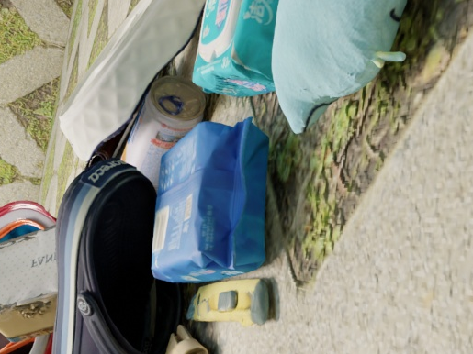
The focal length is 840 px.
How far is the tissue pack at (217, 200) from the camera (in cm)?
54.9
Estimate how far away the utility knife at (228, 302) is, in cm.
55.4
